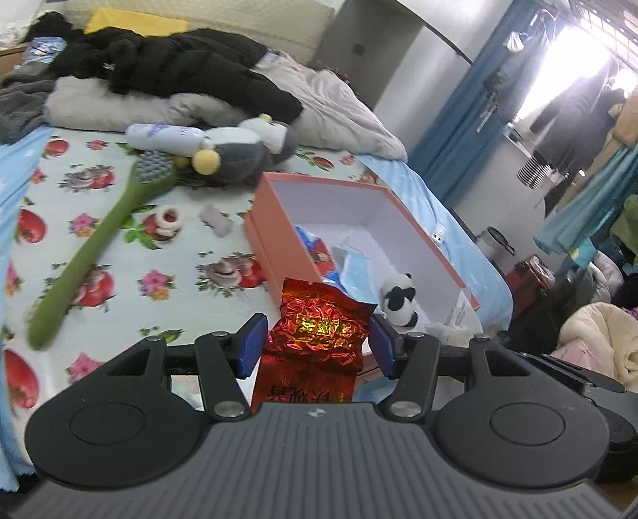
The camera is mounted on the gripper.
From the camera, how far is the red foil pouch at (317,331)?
It's roughly 149 mm from the lens.
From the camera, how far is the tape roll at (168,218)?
It's roughly 482 mm from the lens.
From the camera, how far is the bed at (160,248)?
It's roughly 441 mm from the lens.
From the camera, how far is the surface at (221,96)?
It's roughly 683 mm from the lens.
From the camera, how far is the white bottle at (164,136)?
It's roughly 511 mm from the lens.
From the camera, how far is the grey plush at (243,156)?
It's roughly 555 mm from the lens.
